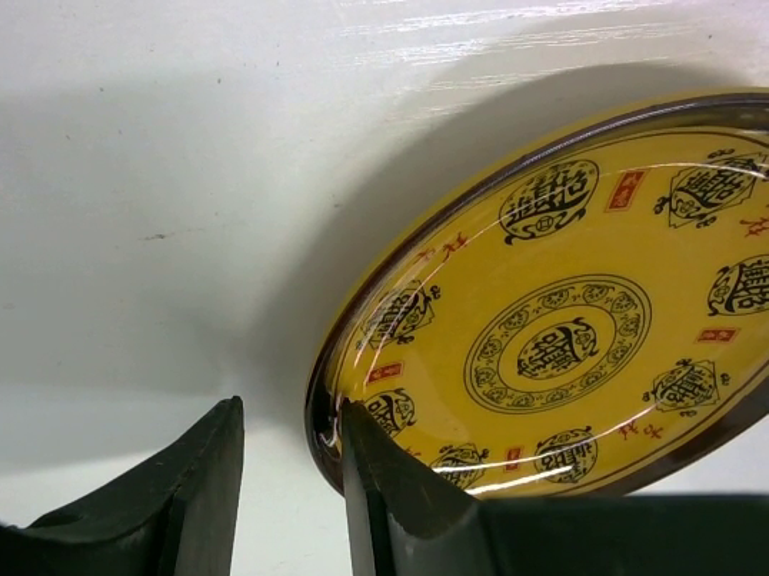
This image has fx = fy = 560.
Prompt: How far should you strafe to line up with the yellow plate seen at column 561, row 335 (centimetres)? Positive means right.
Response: 7

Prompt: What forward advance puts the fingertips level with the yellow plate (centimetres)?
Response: 1

